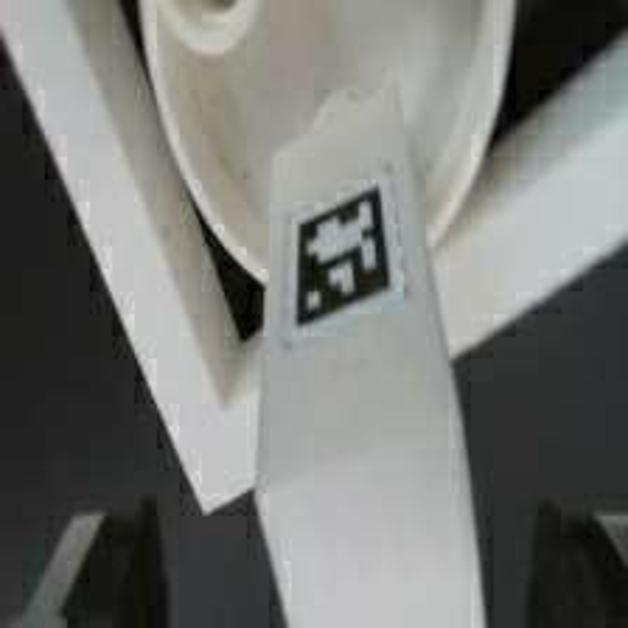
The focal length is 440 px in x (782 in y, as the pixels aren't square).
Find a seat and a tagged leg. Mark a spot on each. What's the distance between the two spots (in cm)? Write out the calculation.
Seat: at (253, 85), depth ≈ 14.8 cm
Tagged leg: at (349, 309), depth ≈ 9.0 cm
Offset across the image ≈ 5.0 cm
Depth offset = 14.8 − 9.0 = 5.8 cm
Distance = √(offset across the image² + depth offset²) = √(5.0² + 5.8²) = 7.7 cm
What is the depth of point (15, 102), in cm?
16.1
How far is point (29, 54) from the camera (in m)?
0.128
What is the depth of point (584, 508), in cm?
18.8
